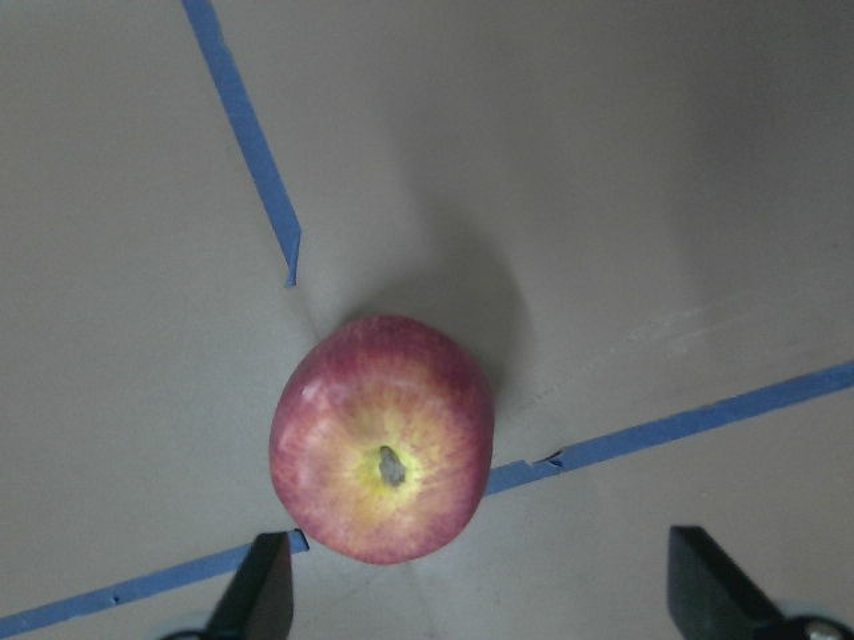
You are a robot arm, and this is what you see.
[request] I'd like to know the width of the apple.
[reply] approximately 7.0 cm
